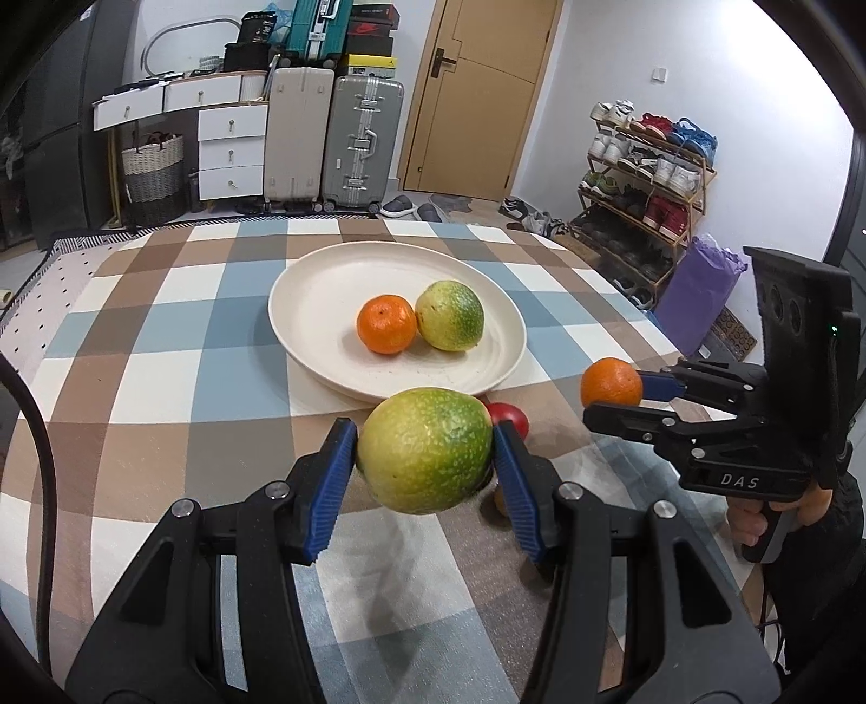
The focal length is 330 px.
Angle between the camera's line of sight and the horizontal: 40°
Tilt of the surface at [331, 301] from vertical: 85°
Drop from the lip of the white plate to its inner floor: 2.4 centimeters
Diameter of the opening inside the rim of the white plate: 18.9 centimeters
